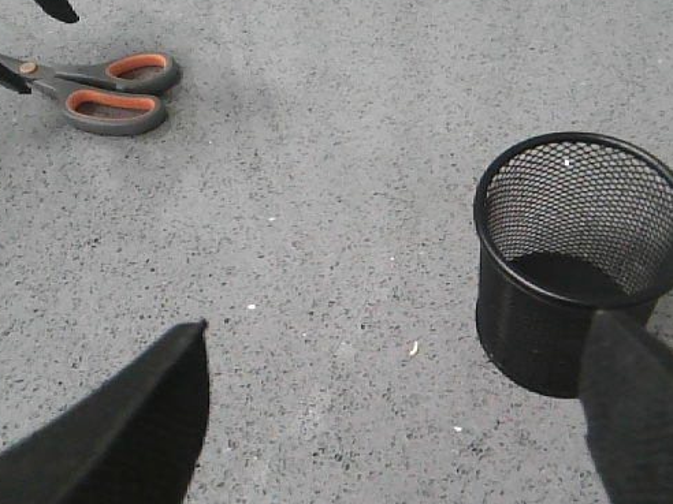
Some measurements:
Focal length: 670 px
### Would a move to the left bring the gripper in line with the scissors?
yes

### What is the depth gap between the gripper fingertips and the scissors, along the approach direction only?
36 cm

